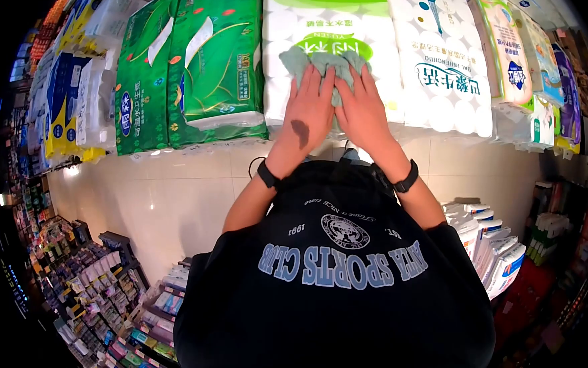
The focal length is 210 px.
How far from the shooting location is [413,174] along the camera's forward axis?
0.328 metres

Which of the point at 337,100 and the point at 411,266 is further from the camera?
the point at 337,100

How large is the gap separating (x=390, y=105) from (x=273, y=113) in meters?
0.231

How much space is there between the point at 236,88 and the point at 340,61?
193mm

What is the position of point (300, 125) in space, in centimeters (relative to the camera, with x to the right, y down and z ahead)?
(0.9, -9.5, 32.4)

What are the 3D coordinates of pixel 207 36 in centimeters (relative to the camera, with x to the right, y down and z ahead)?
(-18.6, -30.4, 31.6)

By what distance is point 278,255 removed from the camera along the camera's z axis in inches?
10.67

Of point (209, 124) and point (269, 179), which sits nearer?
point (269, 179)

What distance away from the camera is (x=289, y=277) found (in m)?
0.224

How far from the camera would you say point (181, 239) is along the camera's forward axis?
2.134 m

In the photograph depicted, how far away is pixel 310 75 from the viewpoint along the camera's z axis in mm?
334

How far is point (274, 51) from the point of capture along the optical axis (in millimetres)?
350

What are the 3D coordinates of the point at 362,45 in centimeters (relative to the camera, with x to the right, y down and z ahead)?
(13.3, -27.7, 32.6)

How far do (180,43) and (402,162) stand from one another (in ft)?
2.177

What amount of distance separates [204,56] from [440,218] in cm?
58.3

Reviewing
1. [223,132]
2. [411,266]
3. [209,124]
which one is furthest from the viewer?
[223,132]

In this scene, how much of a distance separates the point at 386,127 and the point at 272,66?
0.819ft

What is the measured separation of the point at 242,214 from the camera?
37.9 cm

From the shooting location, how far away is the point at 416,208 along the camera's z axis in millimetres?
336

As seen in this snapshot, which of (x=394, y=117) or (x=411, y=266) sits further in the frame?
(x=394, y=117)

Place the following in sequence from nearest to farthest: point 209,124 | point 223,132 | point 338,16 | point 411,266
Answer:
point 411,266, point 338,16, point 209,124, point 223,132

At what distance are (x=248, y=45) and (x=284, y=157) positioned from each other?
22.9 cm

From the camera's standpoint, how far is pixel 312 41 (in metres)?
0.336
